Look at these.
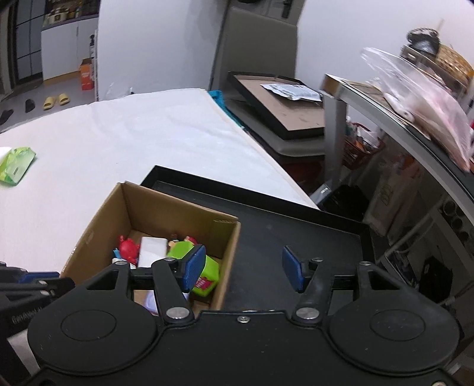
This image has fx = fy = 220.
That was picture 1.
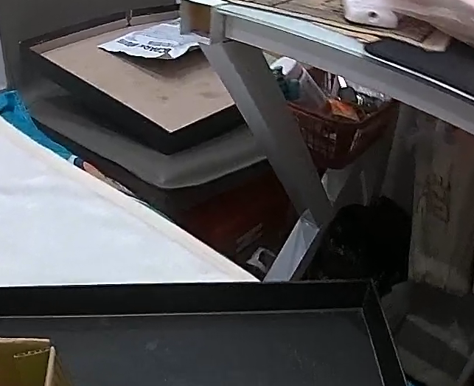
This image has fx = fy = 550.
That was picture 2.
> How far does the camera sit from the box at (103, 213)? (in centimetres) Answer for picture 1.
20.8
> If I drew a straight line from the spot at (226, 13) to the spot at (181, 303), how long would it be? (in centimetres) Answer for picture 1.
179.2
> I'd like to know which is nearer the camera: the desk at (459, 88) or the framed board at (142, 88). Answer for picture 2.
desk
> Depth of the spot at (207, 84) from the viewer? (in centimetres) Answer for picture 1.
161.9
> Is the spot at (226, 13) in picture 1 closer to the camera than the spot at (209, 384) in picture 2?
no
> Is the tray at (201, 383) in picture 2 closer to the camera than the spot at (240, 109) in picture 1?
yes
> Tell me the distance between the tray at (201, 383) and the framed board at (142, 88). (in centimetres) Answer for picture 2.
53.8
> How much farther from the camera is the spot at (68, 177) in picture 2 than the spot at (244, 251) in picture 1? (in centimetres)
29.8
